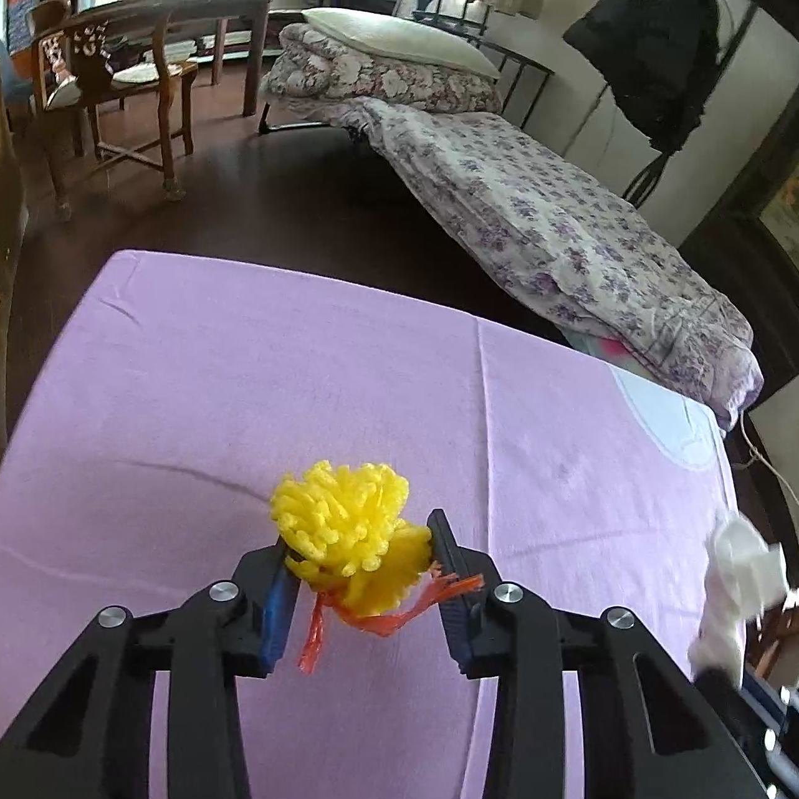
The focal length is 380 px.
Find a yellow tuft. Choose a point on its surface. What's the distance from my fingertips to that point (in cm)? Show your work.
Where the fingertips would meet: at (367, 522), depth ≈ 13.1 cm
Yellow tuft: at (364, 554), depth ≈ 9.1 cm
Forward = object depth − fingertip depth = 9.1 − 13.1 = -4.0 cm
Right of the fingertips ≈ -0.1 cm
Down from the fingertips ≈ -0.2 cm
Total distance = √(forward² + right² + down²) = √((-4.0)² + (-0.1)² + (-0.2)²) = 4.0 cm
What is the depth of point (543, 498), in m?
0.17
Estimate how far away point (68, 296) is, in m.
0.71
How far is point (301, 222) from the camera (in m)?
0.97
